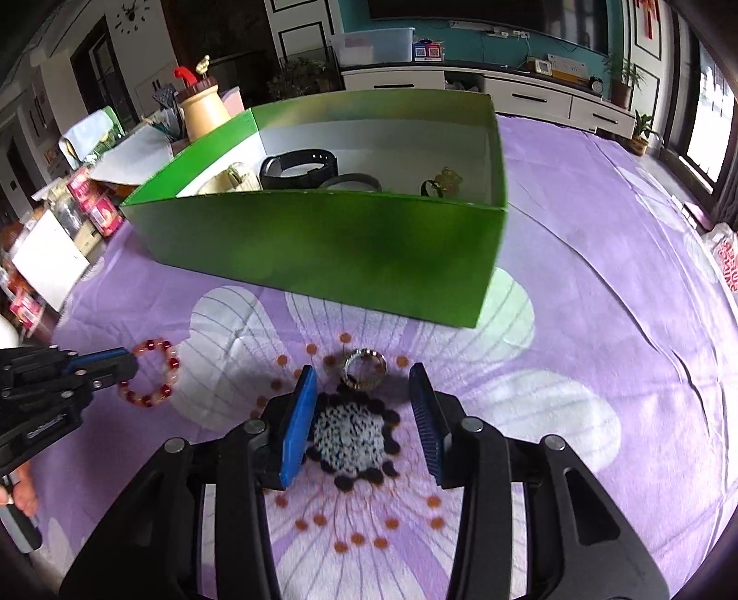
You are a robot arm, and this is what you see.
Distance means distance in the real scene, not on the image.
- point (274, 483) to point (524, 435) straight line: 10.4 cm
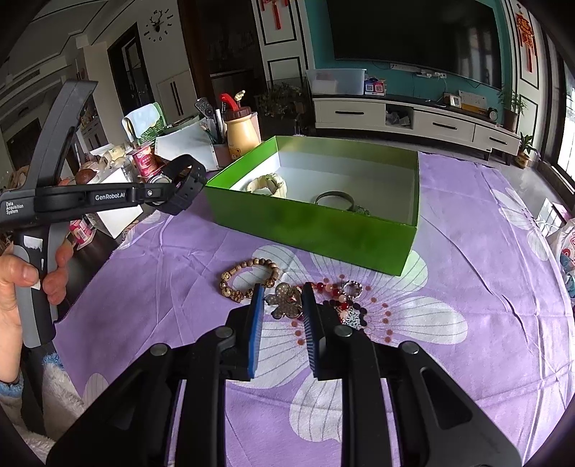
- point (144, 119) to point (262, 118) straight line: 153.8 cm
